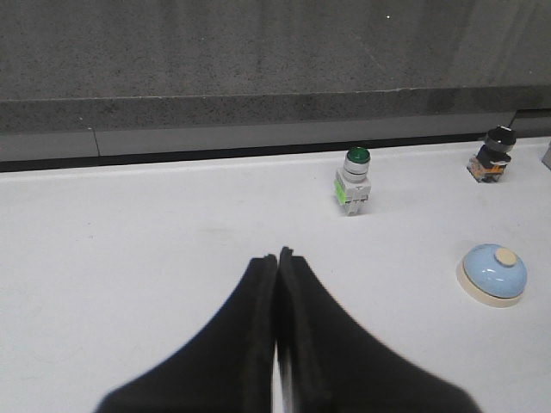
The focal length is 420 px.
Prompt: ok so point (x=96, y=188) and point (x=112, y=13), which one is further away from the camera in this shot
Response: Point (x=112, y=13)

Prompt: hey which is further back, point (x=490, y=322) or point (x=51, y=183)
Response: Point (x=51, y=183)

Prompt: what depth is point (x=403, y=311) at
Response: 40.5 cm

